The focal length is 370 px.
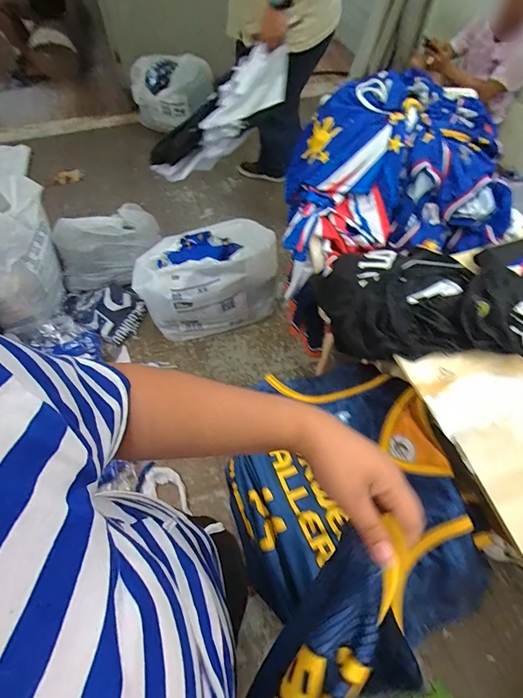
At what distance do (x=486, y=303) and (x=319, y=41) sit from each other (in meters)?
1.19

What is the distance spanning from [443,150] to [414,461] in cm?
68.6

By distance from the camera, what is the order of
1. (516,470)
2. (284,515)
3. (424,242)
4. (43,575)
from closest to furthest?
1. (43,575)
2. (516,470)
3. (284,515)
4. (424,242)

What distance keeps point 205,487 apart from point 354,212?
94.2 cm

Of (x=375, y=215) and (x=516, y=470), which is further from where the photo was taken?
(x=375, y=215)

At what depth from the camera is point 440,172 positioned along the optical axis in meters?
0.84

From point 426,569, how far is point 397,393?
0.32 metres

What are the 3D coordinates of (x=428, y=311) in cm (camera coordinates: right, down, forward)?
(31.0, -7.0, 69.0)

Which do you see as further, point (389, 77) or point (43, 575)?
point (389, 77)

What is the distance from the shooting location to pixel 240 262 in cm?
120.1

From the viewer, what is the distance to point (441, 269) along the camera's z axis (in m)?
0.71

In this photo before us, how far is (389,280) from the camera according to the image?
2.296ft

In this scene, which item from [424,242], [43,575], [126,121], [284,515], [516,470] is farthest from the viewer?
[126,121]

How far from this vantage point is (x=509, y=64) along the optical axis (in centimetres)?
176.8

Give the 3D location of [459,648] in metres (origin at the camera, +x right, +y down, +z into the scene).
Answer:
(0.554, 0.839, 1.030)

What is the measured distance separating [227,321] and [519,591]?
1.26m

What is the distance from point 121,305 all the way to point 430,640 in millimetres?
1551

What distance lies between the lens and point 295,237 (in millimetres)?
964

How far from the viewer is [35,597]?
0.14 metres

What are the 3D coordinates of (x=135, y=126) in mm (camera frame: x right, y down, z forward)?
(-697, -1223, 2057)

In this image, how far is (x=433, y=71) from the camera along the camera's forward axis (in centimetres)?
178.3

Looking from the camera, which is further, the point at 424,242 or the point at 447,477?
the point at 424,242

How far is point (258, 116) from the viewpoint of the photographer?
1.28 m
